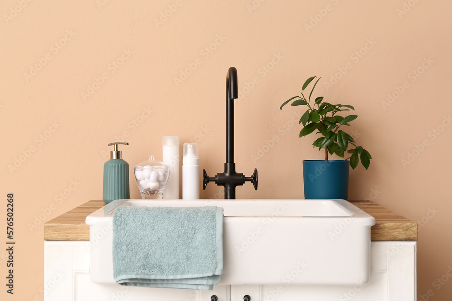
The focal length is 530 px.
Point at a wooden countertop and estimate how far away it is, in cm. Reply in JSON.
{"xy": [82, 230], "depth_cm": 127.3}
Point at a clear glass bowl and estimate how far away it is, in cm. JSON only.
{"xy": [151, 178], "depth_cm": 152.8}
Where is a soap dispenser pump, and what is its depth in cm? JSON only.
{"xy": [115, 176], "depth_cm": 156.0}
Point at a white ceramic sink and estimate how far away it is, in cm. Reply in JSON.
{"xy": [266, 242], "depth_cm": 120.1}
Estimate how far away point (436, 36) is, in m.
1.66
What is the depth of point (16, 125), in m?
1.70
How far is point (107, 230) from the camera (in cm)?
121.4
